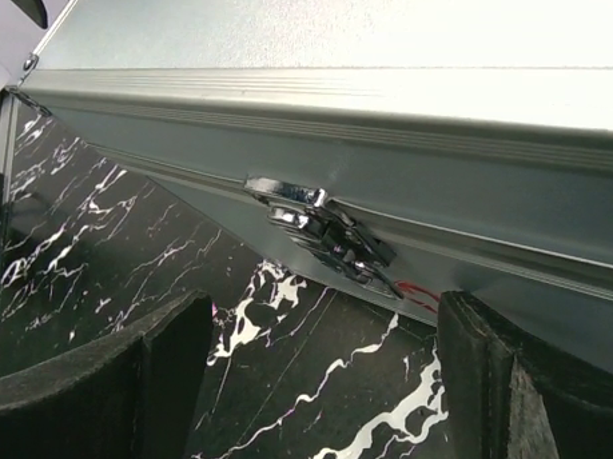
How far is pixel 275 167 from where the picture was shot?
0.444ft

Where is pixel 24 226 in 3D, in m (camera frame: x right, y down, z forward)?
(-0.282, -0.003, 0.551)

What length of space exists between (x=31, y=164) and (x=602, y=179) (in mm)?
661

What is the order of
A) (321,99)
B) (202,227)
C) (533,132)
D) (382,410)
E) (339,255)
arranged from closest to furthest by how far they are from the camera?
(533,132) < (321,99) < (339,255) < (382,410) < (202,227)

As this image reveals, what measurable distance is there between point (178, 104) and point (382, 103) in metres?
0.059

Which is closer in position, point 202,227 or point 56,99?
point 56,99

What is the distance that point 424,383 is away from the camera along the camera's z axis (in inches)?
8.69

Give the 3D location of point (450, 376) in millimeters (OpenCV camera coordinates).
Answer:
(37, 38, 130)

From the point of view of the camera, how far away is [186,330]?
0.128 metres

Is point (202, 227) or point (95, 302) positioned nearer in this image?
point (202, 227)

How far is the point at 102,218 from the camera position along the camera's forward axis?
18.20 inches

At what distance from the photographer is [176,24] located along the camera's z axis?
14.6cm

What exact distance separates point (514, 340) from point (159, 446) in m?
0.075

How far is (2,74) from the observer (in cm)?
80.0

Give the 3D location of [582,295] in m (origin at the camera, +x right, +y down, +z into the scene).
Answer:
(0.060, 0.014, 0.108)

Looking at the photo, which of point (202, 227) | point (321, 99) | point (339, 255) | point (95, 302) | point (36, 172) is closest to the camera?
point (321, 99)

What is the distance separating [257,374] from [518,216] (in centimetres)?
21.2

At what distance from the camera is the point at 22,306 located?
1.551 ft

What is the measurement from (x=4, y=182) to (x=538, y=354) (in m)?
0.693

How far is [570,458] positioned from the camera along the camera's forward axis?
61 millimetres

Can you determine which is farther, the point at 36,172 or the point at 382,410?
the point at 36,172

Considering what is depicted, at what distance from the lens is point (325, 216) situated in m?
0.136
